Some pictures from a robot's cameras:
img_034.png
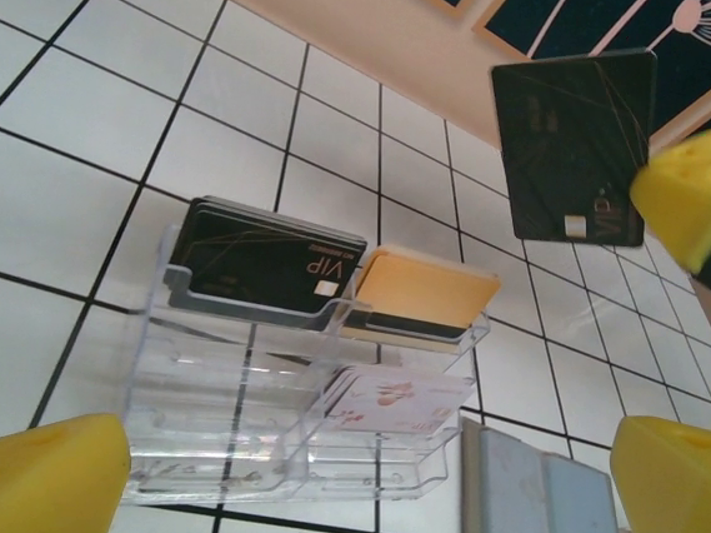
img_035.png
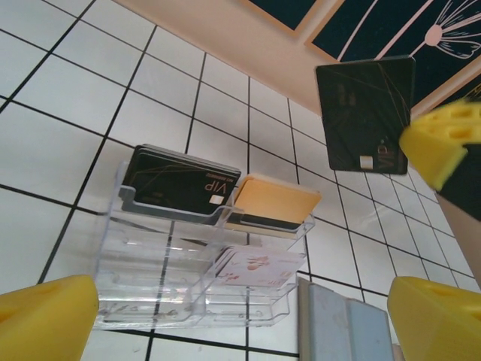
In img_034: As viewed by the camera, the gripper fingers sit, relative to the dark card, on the left.
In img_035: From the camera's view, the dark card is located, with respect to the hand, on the right.
